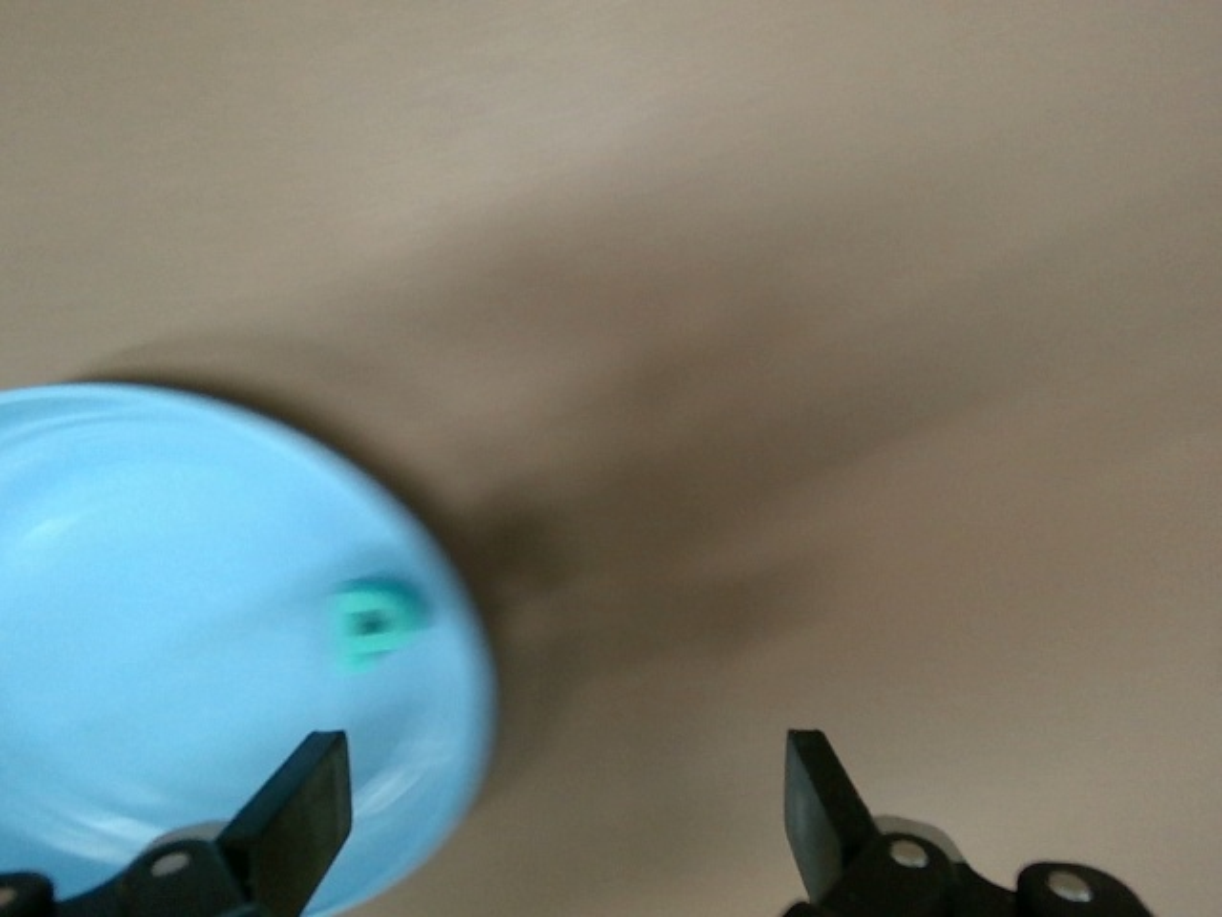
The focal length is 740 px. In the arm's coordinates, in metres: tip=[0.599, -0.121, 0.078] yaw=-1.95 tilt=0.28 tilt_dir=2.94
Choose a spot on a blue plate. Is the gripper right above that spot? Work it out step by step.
Blue plate: at (218, 593)
Going straight down, the gripper lands at: (570, 566)
Gap right in the picture ≈ -0.111 m
Gap up in the picture ≈ -0.001 m
Picture right, in the arm's axes = (cos(yaw), sin(yaw)) = (cos(-1.95), sin(-1.95)) = (-0.370, -0.929)
Picture up, in the arm's axes = (-sin(yaw), cos(yaw)) = (0.929, -0.370)
Move = gap right × picture right + gap up × picture up = -0.111 × (-0.370, -0.929) + (-0.001) × (0.929, -0.370) = (0.040, 0.103) m
Target = tip + move = (0.599, -0.121) + (0.040, 0.103) = (0.639, -0.018) m
Length of the move = √(0.040² + 0.103²) = 0.110 m
Lined up (within 0.02 m)? 0.110 ≥ 0.02, so no
